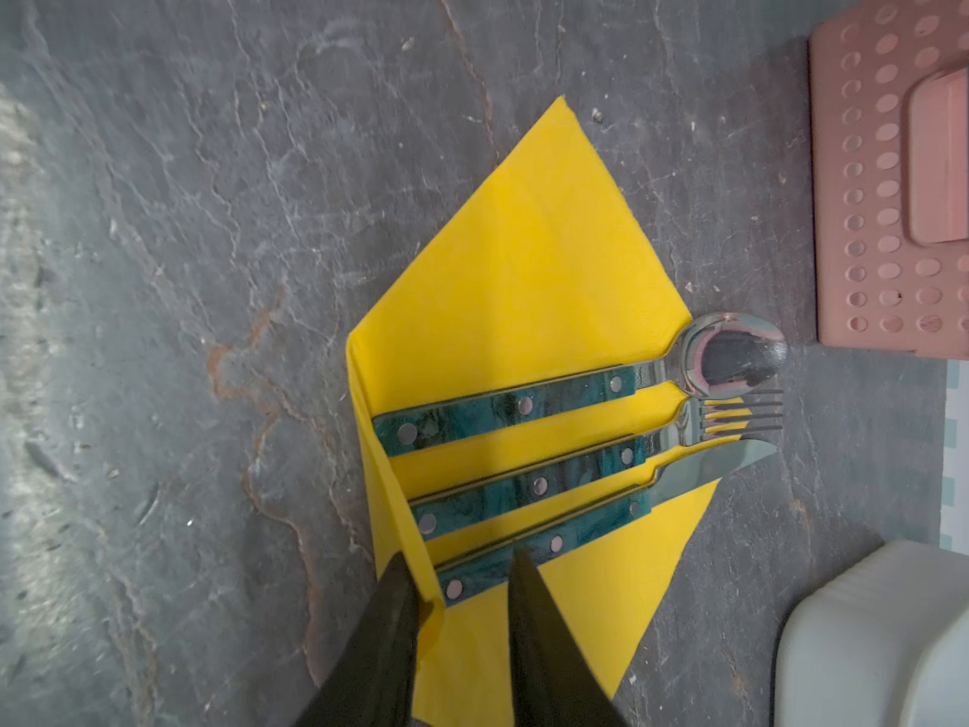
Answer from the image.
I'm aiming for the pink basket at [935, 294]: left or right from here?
Right

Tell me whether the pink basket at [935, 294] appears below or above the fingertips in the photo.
Above

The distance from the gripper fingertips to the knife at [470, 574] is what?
Around 2.2 inches

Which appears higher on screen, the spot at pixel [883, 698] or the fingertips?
The fingertips

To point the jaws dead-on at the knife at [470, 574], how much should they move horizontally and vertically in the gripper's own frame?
0.2 inches right, 1.7 inches down

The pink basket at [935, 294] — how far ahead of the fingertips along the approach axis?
Around 5.8 inches

